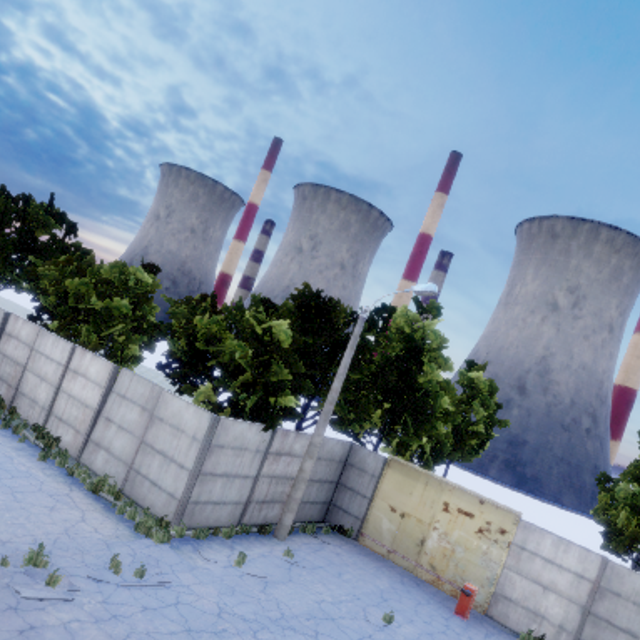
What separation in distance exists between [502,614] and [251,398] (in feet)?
38.6

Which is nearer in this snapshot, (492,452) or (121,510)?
(121,510)

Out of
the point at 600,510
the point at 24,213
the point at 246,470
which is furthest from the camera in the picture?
the point at 24,213

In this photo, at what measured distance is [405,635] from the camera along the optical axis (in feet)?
47.1

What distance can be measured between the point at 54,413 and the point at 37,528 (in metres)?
8.48

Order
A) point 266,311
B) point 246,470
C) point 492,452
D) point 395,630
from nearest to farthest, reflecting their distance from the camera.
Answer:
point 395,630 → point 246,470 → point 266,311 → point 492,452

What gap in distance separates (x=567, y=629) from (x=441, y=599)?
166 inches

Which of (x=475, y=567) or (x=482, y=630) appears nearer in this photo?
(x=482, y=630)

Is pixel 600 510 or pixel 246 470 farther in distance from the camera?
pixel 600 510

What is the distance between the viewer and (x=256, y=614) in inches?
501

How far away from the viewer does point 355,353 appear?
21007mm

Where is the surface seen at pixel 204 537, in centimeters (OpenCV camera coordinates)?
(-354, 680, 1622)

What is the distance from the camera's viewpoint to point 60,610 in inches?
403

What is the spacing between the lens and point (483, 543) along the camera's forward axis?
19003mm

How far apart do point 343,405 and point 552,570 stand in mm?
9874

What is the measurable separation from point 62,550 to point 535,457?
75.3m

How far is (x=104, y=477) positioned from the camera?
55.4 ft

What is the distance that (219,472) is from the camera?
672 inches

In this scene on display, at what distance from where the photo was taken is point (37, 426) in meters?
21.1

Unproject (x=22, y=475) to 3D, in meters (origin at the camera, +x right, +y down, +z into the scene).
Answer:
(-9.01, 4.82, 16.34)

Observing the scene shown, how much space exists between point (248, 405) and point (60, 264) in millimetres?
14843

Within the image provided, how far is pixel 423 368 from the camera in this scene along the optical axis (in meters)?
27.2

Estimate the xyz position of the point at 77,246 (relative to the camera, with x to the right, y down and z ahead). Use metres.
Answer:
(-15.04, -4.37, 34.66)
